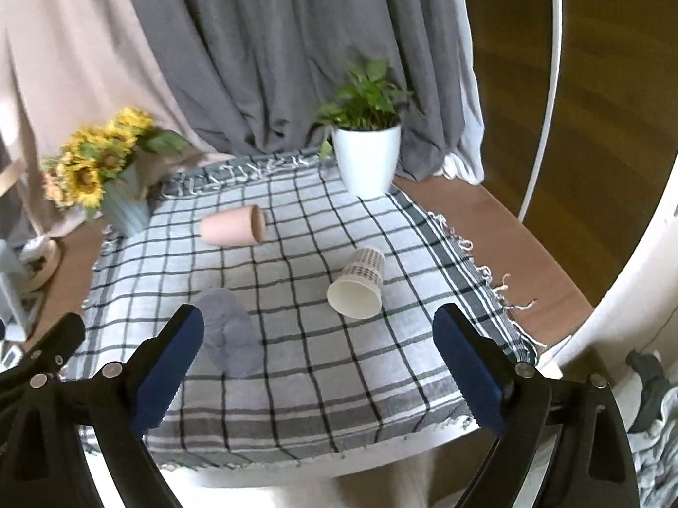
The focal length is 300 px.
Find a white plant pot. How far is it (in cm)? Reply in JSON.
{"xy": [366, 155], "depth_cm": 55.2}
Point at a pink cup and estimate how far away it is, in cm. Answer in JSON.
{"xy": [241, 226], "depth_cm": 50.1}
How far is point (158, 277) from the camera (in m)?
0.495
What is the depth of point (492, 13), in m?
0.402
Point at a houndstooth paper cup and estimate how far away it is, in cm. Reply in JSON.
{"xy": [355, 294], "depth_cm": 38.3}
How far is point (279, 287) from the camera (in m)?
0.460
